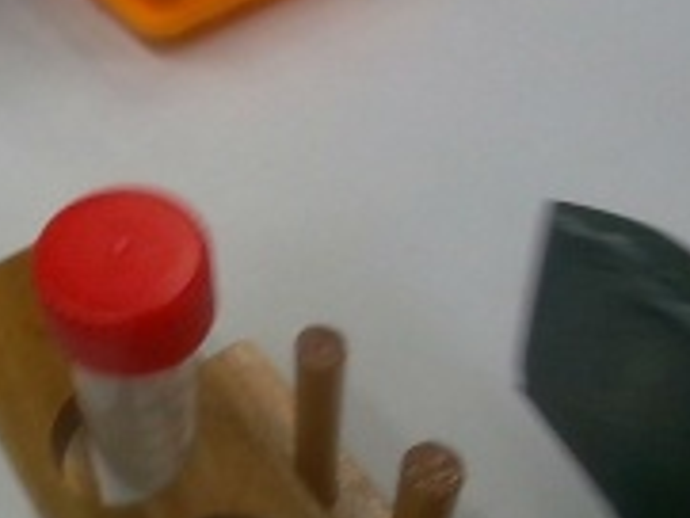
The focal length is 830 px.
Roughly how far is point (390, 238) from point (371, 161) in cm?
3.5

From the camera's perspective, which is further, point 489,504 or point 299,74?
point 299,74

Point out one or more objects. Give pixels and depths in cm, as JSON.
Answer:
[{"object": "red-capped tube", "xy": [127, 329], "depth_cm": 8.5}]

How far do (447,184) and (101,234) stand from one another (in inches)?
7.90

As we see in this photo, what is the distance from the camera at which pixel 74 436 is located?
129 mm

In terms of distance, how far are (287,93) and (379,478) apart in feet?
0.501

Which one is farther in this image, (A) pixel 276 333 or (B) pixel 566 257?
(A) pixel 276 333

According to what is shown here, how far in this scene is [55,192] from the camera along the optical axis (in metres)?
0.276

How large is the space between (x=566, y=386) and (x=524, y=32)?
0.867 feet

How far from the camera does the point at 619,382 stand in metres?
0.086

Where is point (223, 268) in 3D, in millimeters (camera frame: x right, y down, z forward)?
(-38, 3, 257)

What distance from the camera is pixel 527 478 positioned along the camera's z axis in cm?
21.8

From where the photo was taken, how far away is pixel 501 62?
1.056 feet

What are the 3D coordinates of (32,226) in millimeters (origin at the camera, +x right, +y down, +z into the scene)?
(-105, -11, 265)

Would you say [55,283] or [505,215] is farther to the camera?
[505,215]

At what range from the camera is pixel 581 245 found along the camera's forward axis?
91mm

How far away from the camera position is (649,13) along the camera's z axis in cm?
34.0

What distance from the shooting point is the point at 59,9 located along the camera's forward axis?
1.137 ft
